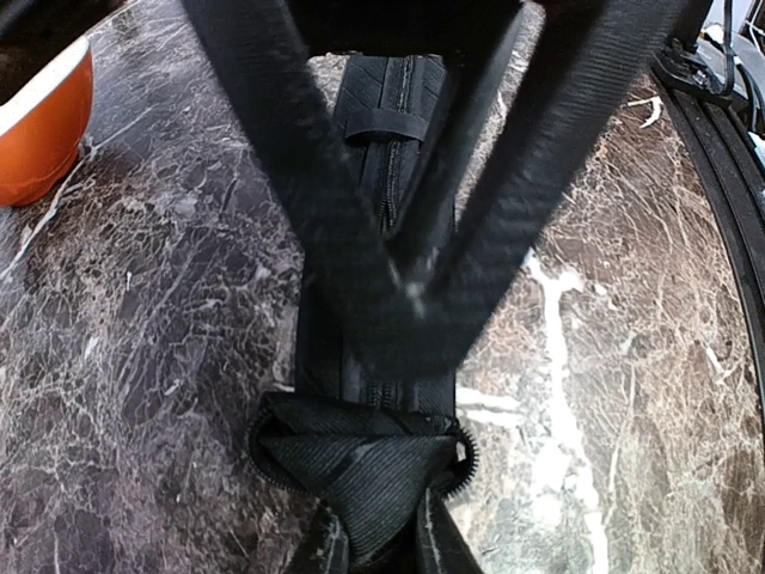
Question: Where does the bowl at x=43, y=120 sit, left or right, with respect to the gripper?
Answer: left

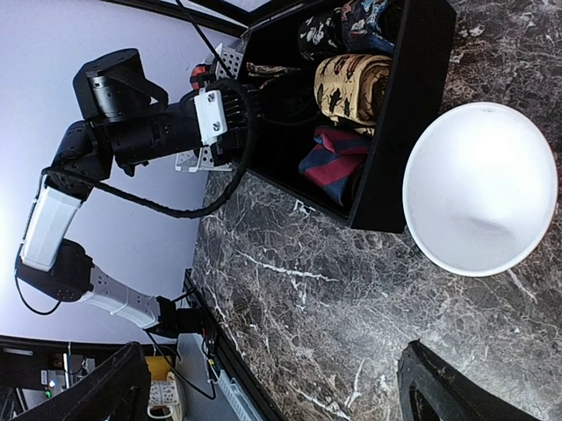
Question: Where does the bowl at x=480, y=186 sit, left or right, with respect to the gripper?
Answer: right

